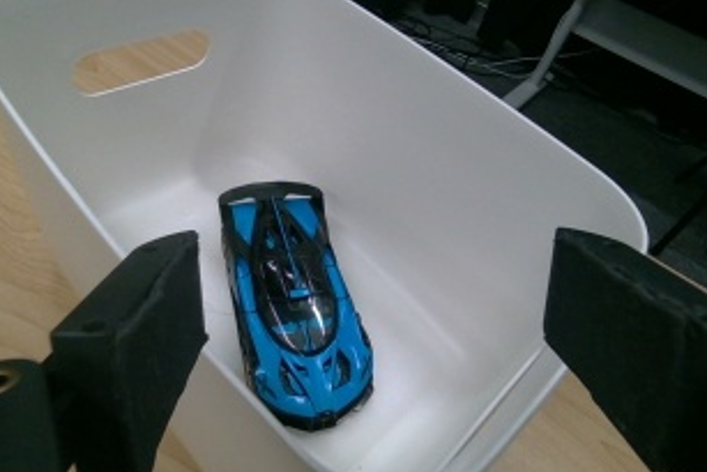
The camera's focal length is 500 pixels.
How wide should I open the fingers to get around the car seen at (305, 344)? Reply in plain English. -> Something like 64 mm.
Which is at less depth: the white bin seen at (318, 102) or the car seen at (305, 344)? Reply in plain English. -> The car is nearer the lens.
